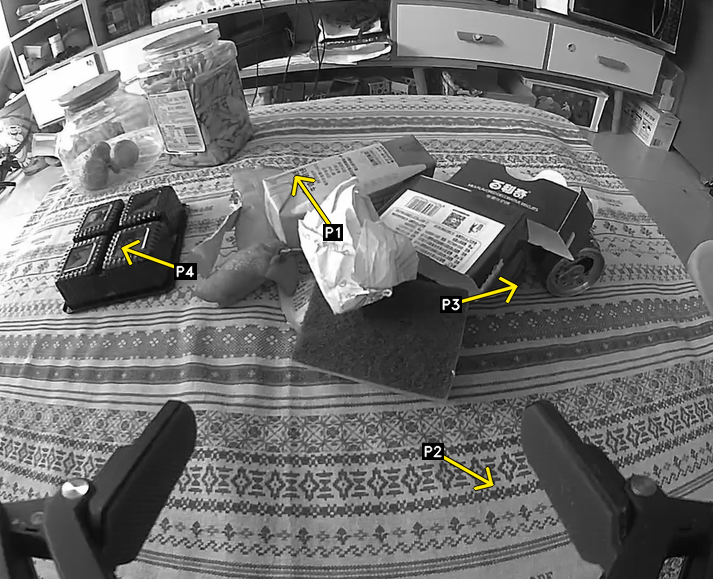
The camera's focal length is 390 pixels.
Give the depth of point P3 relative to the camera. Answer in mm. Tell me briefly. About 269 millimeters.
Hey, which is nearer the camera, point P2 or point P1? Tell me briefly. Point P2 is in front.
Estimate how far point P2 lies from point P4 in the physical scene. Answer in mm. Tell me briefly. Close to 297 millimeters.
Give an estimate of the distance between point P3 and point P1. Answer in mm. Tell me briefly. My estimate is 173 millimeters.
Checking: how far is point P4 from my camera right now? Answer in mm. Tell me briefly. 262 millimeters or so.
